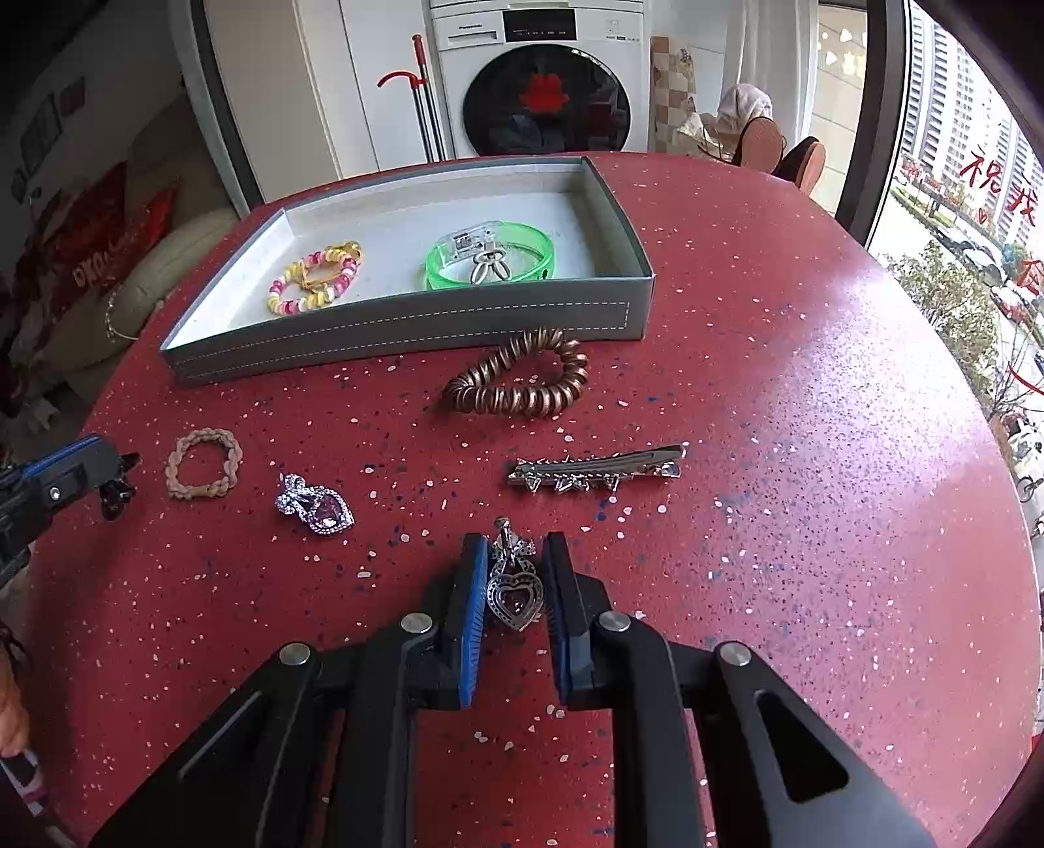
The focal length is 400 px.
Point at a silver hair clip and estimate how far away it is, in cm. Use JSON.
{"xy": [598, 467], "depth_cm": 14.3}
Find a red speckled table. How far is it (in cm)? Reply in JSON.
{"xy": [816, 405], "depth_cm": 15.7}
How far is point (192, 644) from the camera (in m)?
0.117
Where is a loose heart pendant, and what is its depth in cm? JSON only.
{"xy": [317, 506], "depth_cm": 14.2}
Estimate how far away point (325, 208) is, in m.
0.304
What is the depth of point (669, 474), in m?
0.140
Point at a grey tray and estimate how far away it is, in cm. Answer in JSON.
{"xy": [405, 327], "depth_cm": 18.0}
